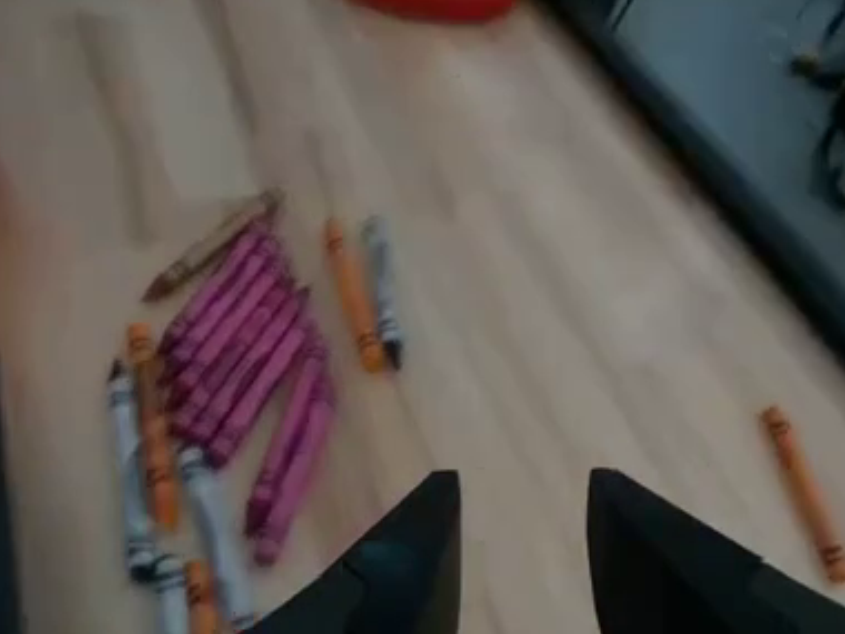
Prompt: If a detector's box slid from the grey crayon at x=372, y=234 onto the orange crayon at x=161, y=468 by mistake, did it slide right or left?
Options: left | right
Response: left

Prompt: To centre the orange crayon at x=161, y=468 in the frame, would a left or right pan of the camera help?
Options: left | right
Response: left

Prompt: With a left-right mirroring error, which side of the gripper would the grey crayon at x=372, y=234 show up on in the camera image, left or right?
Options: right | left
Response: right

